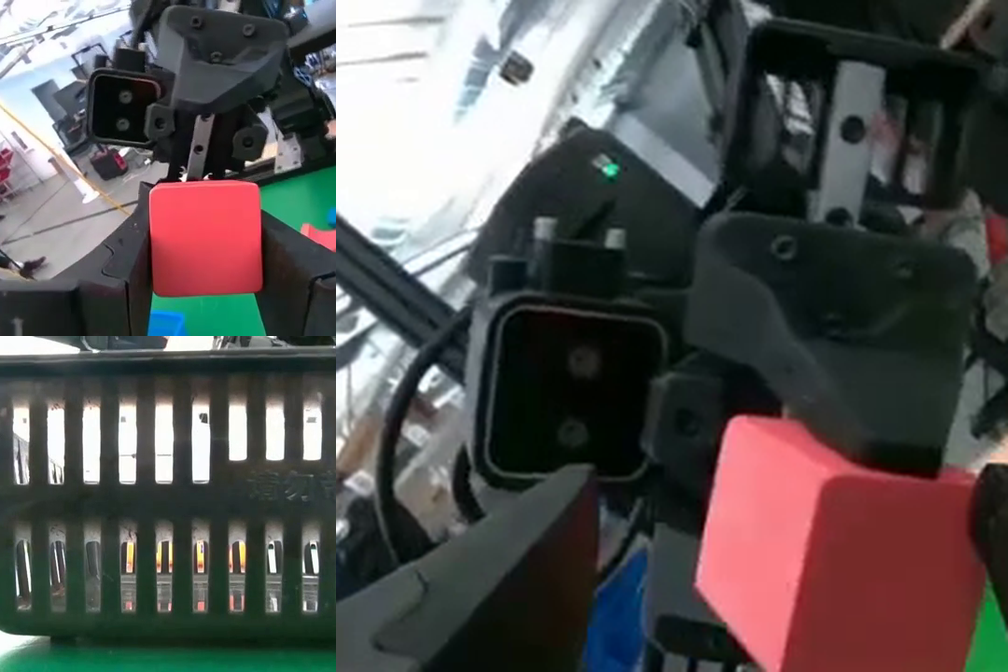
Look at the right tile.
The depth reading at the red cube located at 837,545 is 102 mm.
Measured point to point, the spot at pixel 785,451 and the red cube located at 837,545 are 16 mm apart.
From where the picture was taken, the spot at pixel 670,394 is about 183 mm away.
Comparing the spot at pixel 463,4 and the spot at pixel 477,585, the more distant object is the spot at pixel 463,4.
